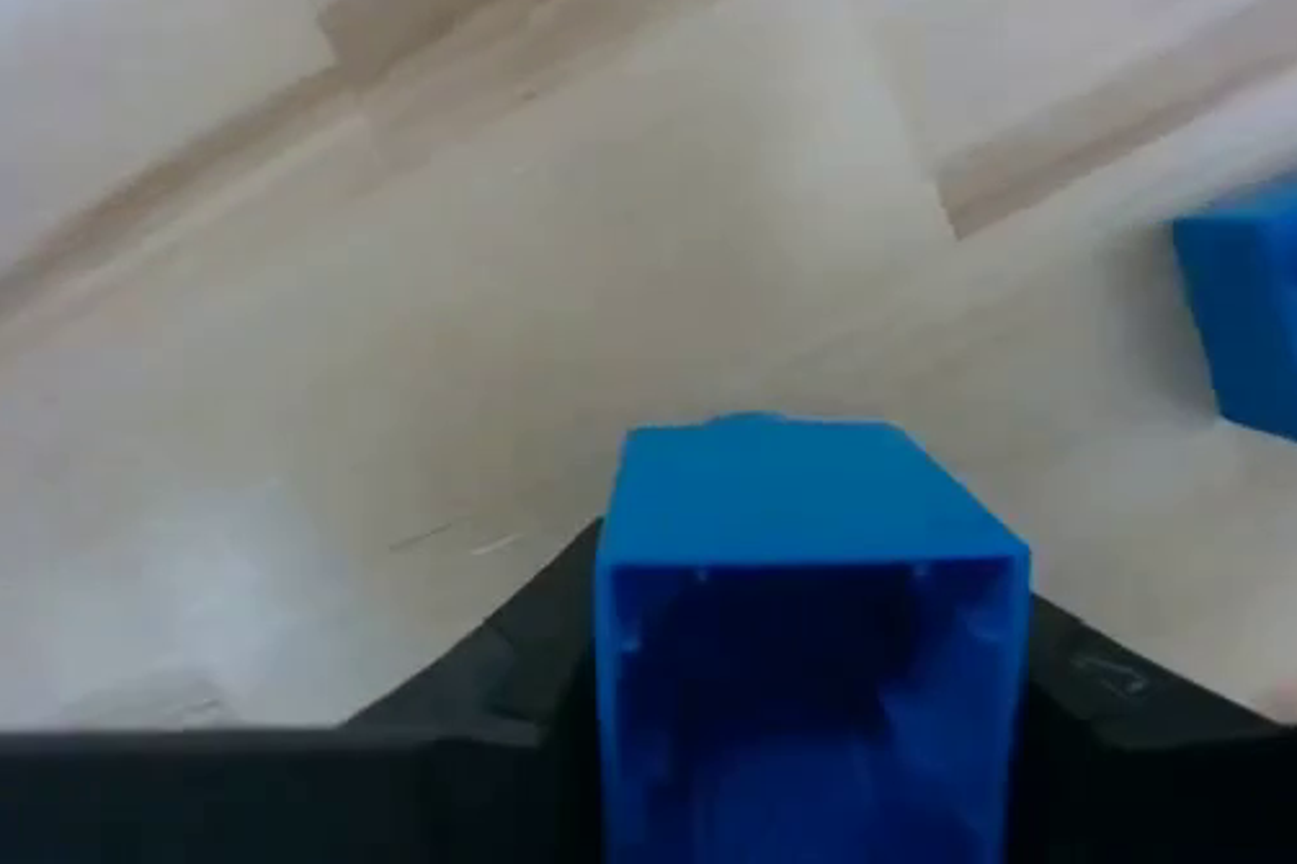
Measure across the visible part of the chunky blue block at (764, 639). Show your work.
True span ≈ 3.3 cm
Edge pixels: (596, 639), (1024, 639)
Span in pixels = 1024 - 596 = 428 px
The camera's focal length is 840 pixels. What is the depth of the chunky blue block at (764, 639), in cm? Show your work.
Depth = focal length * true span / span in pixels = 840 * 3.3 / 428 = 6.5 cm
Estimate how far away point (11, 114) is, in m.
0.110
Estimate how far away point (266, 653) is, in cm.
12.6
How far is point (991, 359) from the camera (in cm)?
12.1
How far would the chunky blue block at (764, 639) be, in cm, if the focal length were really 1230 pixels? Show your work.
Depth = focal length * true span / span in pixels = 1230 * 3.3 / 428 = 9.5 cm
